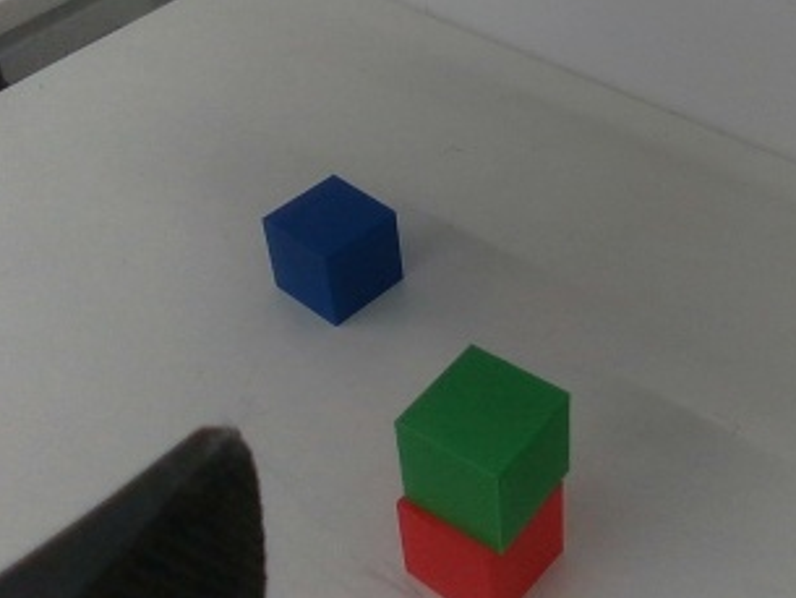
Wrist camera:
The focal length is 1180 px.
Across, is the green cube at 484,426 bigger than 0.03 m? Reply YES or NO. YES
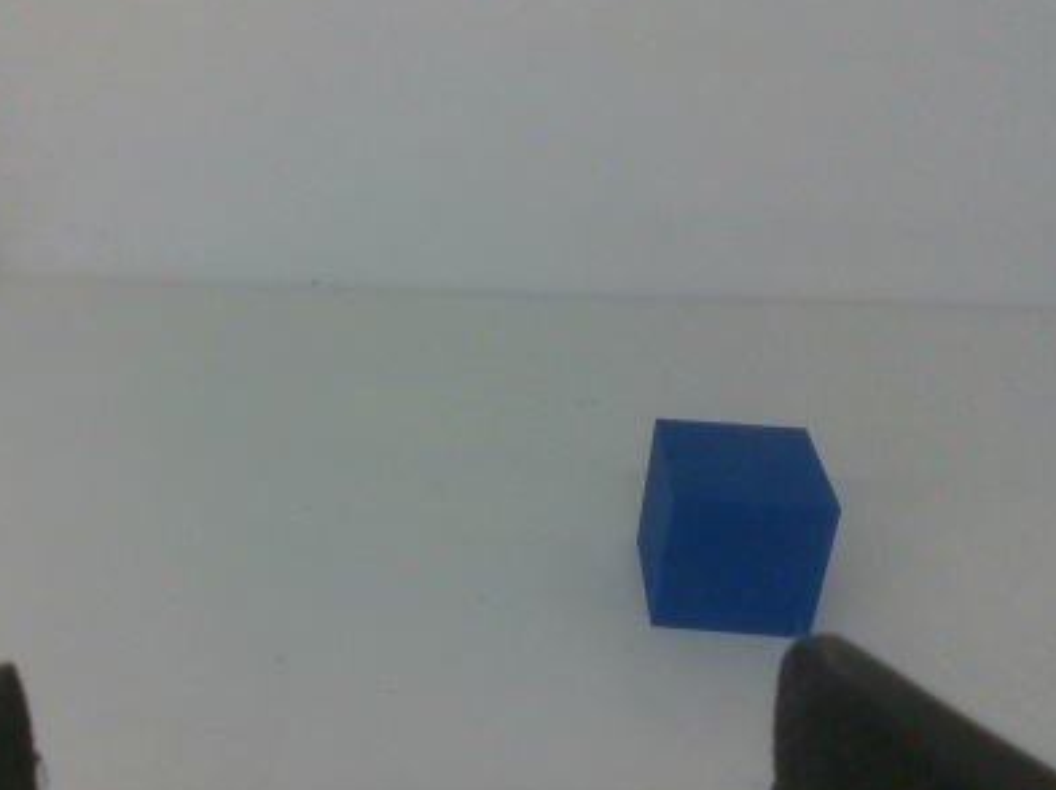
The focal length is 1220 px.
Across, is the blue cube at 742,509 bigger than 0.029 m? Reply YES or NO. YES
